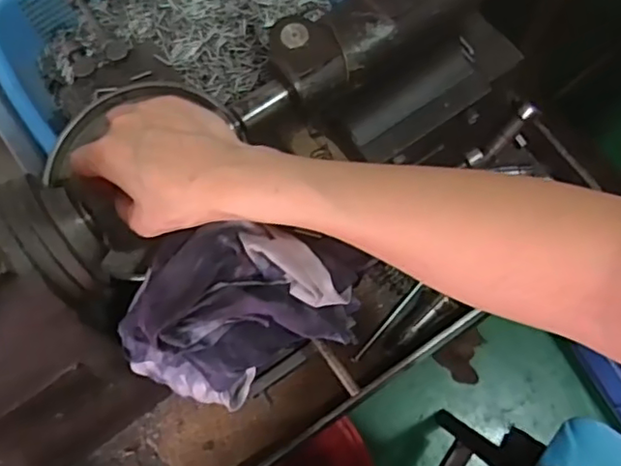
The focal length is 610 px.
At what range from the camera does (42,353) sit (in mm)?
378

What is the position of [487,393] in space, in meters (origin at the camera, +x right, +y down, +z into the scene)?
(0.355, 0.322, 1.230)

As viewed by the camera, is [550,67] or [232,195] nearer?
[232,195]

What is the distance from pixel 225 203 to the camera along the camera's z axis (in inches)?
13.31

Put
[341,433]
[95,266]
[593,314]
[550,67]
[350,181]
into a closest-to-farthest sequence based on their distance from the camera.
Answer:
[593,314] → [350,181] → [95,266] → [341,433] → [550,67]

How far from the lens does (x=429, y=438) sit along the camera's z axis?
1.207 m

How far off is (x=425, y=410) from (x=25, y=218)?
1031 mm

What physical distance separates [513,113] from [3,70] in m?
0.473

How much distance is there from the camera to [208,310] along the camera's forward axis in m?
0.353

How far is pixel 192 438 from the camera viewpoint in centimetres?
56.9

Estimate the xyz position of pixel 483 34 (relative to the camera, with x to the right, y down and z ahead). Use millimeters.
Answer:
(148, -170, 527)

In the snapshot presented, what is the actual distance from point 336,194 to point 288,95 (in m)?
0.110

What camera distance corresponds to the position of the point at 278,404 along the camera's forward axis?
566 millimetres

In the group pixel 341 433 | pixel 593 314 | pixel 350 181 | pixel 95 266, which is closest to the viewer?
pixel 593 314

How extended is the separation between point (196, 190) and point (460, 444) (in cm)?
81.2

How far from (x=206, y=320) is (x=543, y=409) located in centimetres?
103.7

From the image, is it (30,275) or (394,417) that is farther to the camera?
(394,417)

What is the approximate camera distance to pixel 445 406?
4.015ft

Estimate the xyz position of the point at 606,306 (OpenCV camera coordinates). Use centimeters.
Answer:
(12.7, 3.2, 26.3)

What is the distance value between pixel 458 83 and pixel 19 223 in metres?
0.340

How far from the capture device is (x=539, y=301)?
28.4cm

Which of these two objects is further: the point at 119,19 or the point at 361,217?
the point at 119,19

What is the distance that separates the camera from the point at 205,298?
0.354 m
